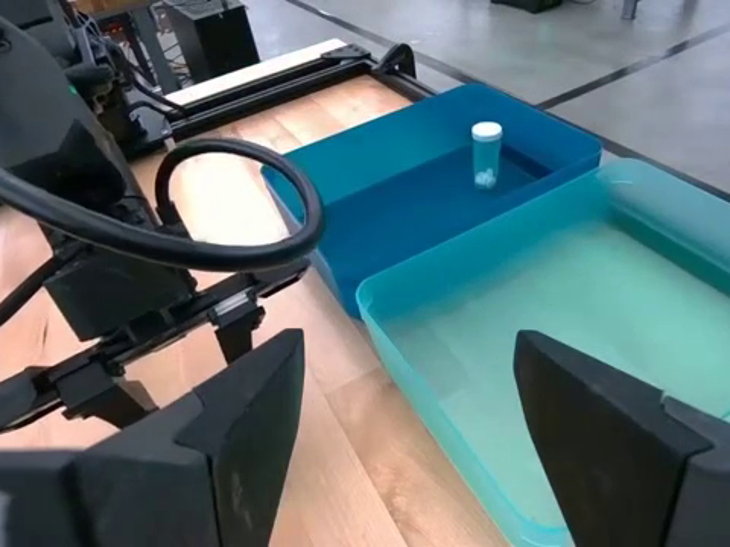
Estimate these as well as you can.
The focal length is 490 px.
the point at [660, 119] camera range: 226.2 cm
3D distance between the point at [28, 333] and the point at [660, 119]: 259.8 cm
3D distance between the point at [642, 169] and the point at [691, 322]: 12.1 cm
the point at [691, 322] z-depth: 34.3 cm
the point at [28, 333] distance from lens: 44.6 cm
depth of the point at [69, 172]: 21.0 cm
